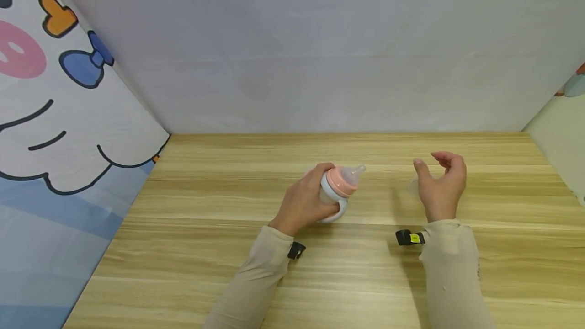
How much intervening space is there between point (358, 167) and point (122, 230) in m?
0.547

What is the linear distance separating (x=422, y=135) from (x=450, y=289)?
0.436 metres

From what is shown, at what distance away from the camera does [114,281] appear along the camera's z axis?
18.19 inches

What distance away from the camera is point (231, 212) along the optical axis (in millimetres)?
537

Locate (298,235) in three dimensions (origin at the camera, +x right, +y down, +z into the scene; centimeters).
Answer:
(0.5, 16.5, 49.7)

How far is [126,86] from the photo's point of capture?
573mm

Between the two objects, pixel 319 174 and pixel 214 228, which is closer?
pixel 319 174

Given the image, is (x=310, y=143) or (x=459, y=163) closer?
(x=459, y=163)

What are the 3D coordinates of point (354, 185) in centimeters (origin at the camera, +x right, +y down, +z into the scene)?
(9.9, 3.8, 39.9)

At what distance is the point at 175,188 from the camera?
23.46 inches

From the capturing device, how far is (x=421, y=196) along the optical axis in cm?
40.3

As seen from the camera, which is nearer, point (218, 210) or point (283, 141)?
point (218, 210)

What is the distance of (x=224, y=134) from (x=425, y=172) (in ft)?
1.809

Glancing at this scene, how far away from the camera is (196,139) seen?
70.1 cm

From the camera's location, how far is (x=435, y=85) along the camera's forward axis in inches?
21.56

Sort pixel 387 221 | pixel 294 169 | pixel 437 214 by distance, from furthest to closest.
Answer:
pixel 294 169, pixel 387 221, pixel 437 214

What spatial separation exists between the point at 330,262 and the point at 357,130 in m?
0.404

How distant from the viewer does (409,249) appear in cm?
46.1

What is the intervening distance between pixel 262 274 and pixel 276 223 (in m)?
0.086

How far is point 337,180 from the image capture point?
1.300ft

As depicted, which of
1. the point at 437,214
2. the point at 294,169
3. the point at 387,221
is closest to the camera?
the point at 437,214

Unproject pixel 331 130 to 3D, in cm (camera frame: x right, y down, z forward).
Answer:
(10.2, -11.2, 67.8)

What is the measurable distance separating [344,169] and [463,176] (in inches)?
8.10
